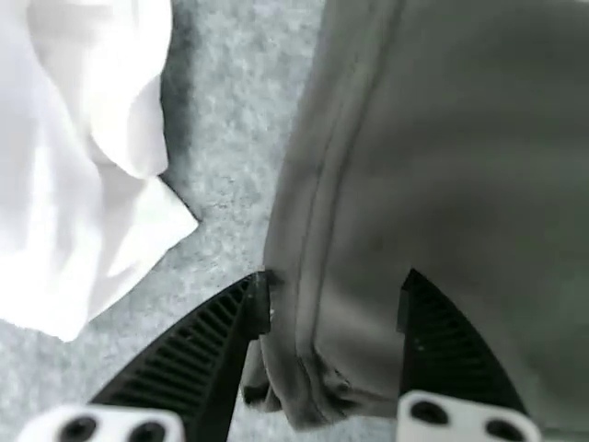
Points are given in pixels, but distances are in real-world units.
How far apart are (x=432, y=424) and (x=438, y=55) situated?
9.6 centimetres

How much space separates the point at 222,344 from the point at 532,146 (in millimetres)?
105

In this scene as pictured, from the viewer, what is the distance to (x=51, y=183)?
100 mm

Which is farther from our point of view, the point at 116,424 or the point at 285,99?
the point at 285,99

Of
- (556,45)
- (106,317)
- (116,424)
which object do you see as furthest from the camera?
(106,317)

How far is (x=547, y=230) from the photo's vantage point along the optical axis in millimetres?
131

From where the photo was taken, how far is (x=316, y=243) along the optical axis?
139 millimetres

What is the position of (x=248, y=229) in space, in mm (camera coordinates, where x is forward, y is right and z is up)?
(143, -12, -4)

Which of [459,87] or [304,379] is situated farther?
[304,379]

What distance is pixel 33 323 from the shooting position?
117 mm

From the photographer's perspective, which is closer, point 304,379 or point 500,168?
point 500,168

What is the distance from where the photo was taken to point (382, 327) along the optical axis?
5.74 inches

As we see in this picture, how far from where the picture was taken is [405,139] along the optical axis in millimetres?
128

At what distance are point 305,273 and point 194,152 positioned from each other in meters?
0.055

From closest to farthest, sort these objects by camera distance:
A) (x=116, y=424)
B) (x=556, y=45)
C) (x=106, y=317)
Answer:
(x=116, y=424), (x=556, y=45), (x=106, y=317)

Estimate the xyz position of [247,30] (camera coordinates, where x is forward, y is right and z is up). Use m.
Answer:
(0.122, -0.011, 0.054)

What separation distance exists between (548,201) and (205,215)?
0.353ft

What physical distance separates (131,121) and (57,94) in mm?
18

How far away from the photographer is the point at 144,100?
11.4cm

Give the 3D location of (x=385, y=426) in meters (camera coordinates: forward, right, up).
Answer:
(0.173, 0.042, -0.086)

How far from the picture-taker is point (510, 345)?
0.141 metres

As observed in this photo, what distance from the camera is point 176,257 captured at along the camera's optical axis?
0.145 metres

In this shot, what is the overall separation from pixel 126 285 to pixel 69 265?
34 millimetres
